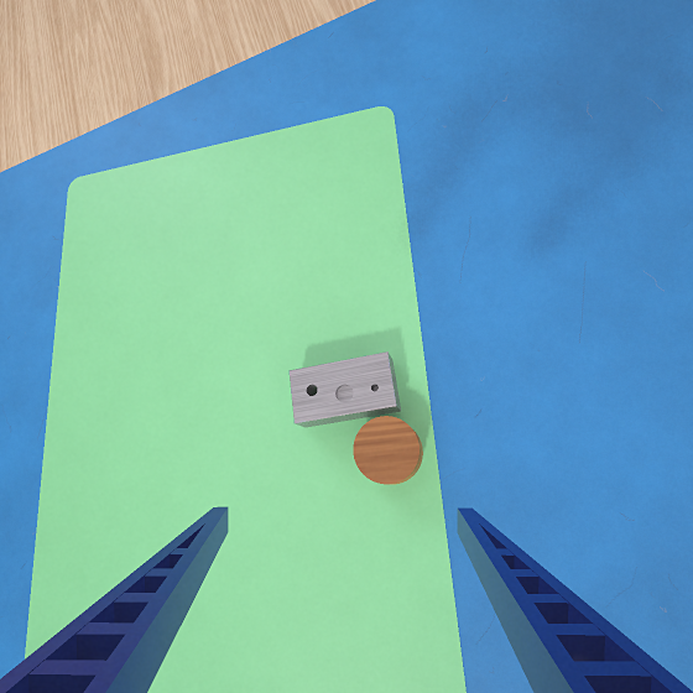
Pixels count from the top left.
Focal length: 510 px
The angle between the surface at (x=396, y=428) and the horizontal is 0°.
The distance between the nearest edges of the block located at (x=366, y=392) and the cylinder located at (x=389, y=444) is 4 millimeters.
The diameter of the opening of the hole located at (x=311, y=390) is 7 millimeters.
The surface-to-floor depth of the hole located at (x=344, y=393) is 3 millimeters.
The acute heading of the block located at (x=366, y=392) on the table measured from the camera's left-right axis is 8°.
